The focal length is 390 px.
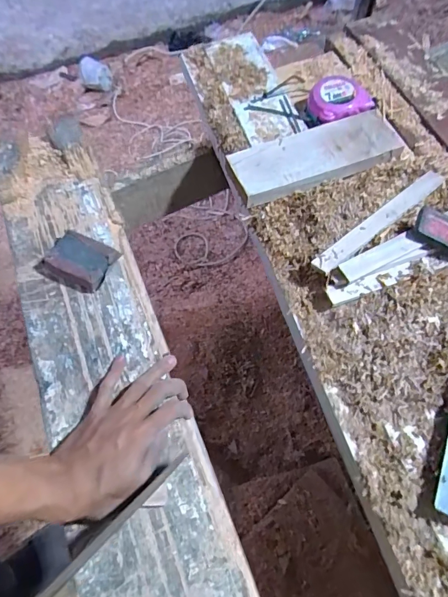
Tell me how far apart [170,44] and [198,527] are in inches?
78.19

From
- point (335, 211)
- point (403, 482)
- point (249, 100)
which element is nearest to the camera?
point (403, 482)

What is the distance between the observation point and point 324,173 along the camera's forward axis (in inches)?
19.54

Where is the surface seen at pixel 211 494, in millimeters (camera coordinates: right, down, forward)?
(-12, 181, 359)

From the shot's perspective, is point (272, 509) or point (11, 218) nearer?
point (11, 218)

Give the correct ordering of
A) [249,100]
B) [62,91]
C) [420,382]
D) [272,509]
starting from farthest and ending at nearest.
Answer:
[62,91]
[272,509]
[249,100]
[420,382]

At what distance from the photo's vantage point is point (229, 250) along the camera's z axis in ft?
3.712

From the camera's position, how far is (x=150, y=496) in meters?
0.350

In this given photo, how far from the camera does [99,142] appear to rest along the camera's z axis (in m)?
1.452

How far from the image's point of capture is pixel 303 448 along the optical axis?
759mm

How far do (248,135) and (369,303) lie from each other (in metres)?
0.309

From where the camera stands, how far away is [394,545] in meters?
0.347

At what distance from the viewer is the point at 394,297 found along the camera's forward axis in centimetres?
42.5

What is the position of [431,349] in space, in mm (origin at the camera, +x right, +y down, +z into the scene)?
(218, 54, 408)

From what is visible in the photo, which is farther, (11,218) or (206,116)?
(206,116)

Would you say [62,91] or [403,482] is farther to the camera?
[62,91]

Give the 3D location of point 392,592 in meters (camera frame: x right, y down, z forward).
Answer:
(0.261, 0.457, 0.604)

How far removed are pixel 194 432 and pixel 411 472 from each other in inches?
8.36

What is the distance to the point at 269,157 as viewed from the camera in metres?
0.507

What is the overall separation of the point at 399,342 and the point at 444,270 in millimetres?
108

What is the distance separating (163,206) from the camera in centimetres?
68.1

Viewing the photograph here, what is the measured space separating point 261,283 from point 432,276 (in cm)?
58.2

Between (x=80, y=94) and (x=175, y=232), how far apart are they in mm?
951
